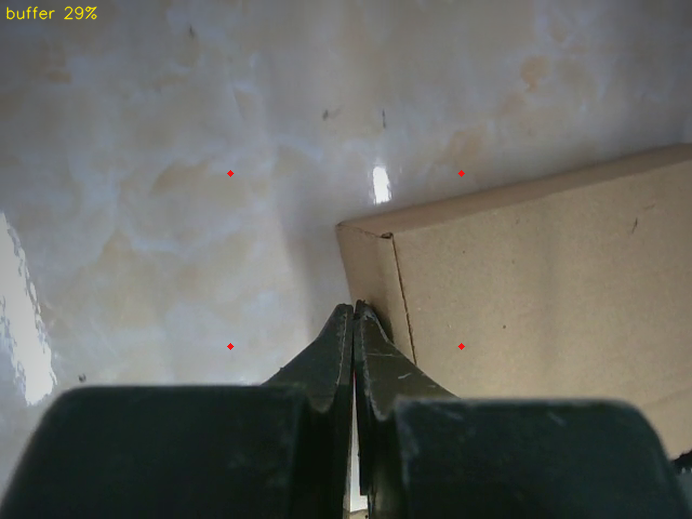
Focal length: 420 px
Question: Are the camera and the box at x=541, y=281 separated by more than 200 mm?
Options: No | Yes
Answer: No

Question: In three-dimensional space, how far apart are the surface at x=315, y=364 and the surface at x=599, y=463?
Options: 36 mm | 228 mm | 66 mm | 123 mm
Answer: 66 mm

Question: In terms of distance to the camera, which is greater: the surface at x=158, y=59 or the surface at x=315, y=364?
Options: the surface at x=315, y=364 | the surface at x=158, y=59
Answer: the surface at x=158, y=59

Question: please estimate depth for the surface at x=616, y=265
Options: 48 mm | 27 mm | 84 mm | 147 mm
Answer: 147 mm

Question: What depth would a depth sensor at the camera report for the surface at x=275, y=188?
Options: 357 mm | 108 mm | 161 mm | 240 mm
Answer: 161 mm

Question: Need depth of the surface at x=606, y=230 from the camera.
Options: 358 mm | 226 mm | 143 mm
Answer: 143 mm

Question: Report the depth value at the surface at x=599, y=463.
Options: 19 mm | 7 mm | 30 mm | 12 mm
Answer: 30 mm

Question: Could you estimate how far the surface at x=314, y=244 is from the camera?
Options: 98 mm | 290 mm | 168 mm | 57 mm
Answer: 168 mm

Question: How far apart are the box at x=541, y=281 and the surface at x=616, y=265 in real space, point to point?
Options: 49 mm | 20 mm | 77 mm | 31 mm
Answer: 31 mm

